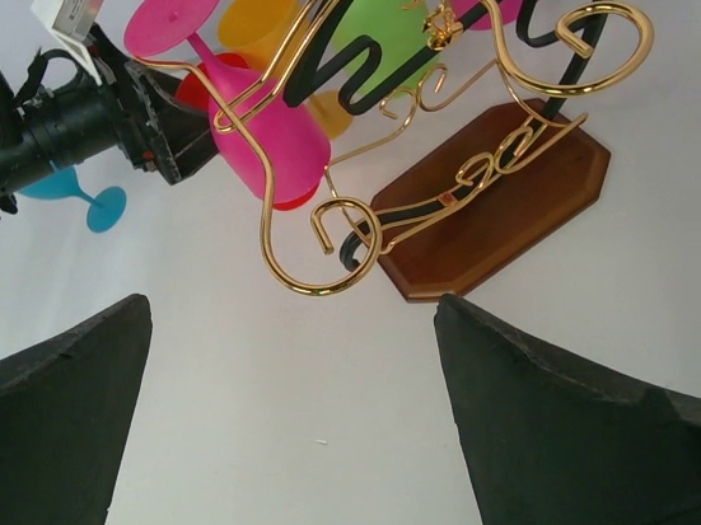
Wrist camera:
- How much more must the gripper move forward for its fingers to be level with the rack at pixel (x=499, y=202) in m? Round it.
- about 0.23 meters
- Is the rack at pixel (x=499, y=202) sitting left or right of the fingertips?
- right
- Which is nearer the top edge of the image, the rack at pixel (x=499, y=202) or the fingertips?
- the rack at pixel (x=499, y=202)
